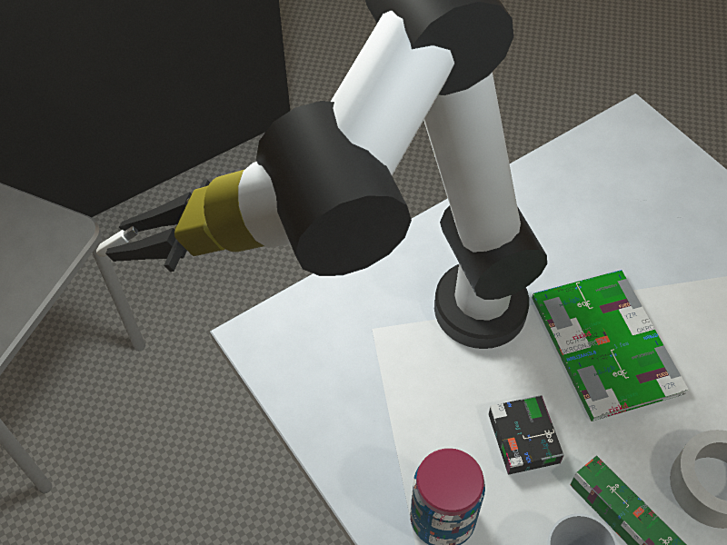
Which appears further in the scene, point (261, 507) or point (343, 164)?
point (261, 507)

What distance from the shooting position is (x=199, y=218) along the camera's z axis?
2.656ft

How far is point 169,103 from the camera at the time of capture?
2232mm

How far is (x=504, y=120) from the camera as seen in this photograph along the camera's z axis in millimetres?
2544

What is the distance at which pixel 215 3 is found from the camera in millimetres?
2096

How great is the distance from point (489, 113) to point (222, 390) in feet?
4.375

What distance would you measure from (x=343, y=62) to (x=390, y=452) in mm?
1733

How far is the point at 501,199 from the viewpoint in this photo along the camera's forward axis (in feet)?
3.344

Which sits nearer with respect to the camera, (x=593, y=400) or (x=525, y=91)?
(x=593, y=400)

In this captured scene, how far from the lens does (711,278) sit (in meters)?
1.324

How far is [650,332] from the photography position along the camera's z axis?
125.8cm

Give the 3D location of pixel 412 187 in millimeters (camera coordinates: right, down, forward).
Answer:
(129, -226, 2410)

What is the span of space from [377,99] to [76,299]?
5.423 feet

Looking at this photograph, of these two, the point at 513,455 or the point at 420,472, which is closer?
the point at 420,472

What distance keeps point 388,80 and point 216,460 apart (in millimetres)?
1402

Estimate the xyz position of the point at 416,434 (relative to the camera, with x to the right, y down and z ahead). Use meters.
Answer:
(0.070, 0.213, 1.188)

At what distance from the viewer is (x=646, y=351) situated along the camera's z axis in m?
1.241

